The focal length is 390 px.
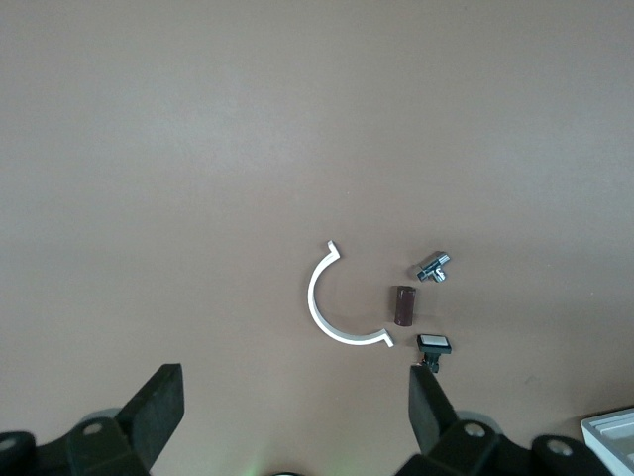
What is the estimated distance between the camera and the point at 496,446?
99 millimetres

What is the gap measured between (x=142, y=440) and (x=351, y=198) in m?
0.526

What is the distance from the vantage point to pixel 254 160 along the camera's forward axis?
61.5 cm

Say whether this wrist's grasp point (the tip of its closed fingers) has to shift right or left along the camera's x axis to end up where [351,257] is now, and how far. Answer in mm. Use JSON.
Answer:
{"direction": "right", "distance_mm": 61}

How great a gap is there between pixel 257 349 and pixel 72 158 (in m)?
0.446

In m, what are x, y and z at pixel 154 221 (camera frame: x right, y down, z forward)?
(-0.279, -0.035, 0.643)

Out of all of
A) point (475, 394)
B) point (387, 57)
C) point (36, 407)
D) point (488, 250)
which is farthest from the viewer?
point (36, 407)

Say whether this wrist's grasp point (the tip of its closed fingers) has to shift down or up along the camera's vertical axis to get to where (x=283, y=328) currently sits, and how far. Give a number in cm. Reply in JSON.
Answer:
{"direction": "down", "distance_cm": 8.6}

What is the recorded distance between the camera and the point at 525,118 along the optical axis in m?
0.579

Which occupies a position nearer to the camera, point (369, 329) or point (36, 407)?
point (369, 329)

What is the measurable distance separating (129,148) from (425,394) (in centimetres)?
64.1

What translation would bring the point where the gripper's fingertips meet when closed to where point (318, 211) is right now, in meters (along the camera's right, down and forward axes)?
(0.008, -0.112, 0.458)

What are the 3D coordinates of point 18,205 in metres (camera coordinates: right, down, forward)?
(-0.518, -0.063, 0.653)

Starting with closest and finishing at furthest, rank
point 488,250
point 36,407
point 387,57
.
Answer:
point 387,57
point 488,250
point 36,407

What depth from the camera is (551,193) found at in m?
0.595

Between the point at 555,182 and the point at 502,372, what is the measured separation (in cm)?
32.3

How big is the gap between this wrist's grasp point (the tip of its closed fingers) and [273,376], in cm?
54.4

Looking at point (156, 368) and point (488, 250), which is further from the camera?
point (156, 368)

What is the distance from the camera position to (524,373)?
64.6cm

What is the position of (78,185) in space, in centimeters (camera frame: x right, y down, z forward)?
(-40.6, -9.5, 64.1)

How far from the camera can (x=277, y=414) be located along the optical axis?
0.686 metres

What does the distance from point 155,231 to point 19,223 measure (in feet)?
0.796

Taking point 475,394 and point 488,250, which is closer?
point 488,250

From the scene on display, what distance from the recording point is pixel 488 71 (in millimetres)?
572

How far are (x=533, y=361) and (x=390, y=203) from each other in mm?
361

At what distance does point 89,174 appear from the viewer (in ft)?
2.088

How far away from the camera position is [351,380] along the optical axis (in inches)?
26.25
